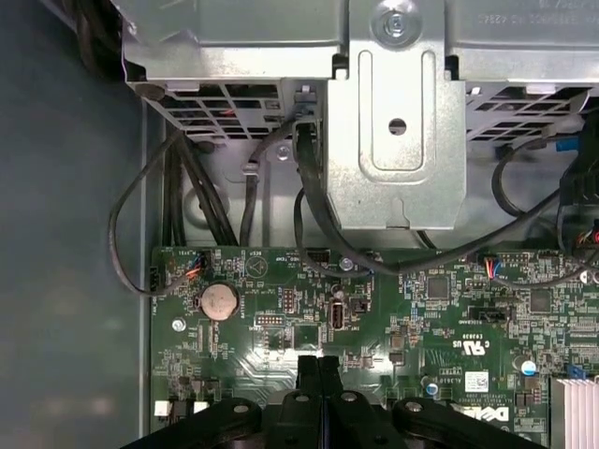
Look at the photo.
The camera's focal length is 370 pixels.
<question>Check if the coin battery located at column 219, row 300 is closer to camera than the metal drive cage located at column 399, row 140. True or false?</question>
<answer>False.</answer>
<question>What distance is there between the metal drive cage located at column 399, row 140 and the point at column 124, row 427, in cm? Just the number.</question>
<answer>18.9</answer>
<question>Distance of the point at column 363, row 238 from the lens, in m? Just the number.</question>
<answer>0.220</answer>
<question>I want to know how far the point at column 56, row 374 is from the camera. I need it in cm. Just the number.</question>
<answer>13.1</answer>
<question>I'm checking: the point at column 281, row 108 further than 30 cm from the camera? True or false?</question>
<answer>False.</answer>
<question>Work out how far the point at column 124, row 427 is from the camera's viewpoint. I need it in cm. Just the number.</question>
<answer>18.6</answer>
